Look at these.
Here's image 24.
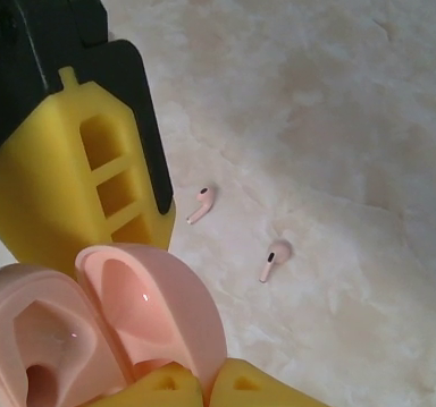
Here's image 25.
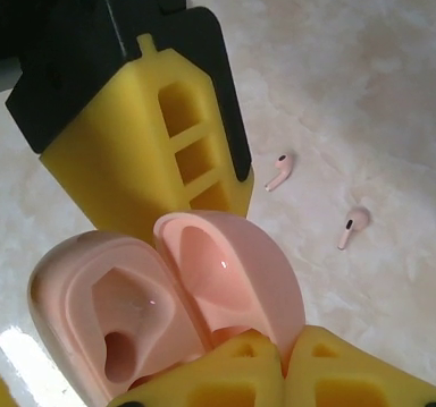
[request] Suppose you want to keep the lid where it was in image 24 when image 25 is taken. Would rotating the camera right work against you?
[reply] No.
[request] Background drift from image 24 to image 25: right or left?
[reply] Right.
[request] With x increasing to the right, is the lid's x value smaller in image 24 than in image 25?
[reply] Yes.
